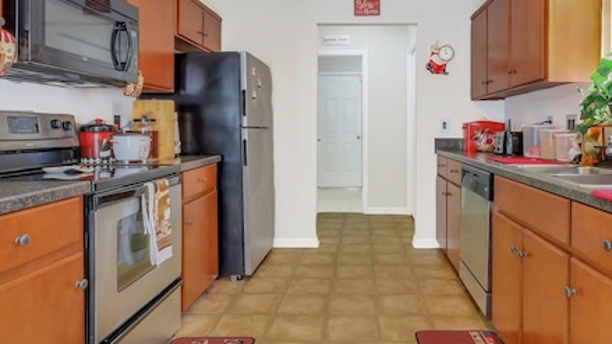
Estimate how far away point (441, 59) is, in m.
3.62
